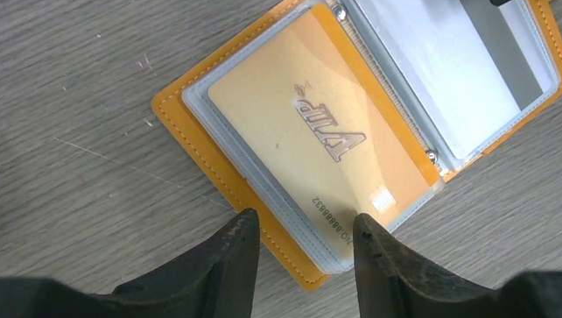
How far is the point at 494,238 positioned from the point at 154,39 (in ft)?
0.578

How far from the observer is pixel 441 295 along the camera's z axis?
0.063m

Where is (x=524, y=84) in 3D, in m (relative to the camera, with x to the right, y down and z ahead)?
(0.104, -0.032, 0.154)

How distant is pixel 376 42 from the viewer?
0.474 ft

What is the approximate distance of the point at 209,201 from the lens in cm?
16.0

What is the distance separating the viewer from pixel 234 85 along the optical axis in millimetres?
135

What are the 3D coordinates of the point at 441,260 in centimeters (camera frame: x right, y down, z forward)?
(7.8, 4.9, 17.6)

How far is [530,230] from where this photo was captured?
0.178m

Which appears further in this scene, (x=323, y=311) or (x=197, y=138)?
(x=323, y=311)

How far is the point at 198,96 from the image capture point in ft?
0.446

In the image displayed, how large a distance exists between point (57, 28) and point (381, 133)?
0.125 metres

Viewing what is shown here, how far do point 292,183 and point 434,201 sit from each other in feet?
0.240

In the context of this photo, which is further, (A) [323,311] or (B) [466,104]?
(A) [323,311]

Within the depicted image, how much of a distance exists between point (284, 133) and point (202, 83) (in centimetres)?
3.3

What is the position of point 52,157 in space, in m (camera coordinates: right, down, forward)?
(-0.087, 0.000, 0.151)

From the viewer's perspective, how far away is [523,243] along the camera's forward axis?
17.9cm

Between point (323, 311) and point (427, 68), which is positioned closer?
point (427, 68)

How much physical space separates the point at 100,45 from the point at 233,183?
0.231ft

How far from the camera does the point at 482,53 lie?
14.9cm

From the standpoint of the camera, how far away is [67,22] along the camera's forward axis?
0.144 m

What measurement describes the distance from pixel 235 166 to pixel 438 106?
3.36 inches
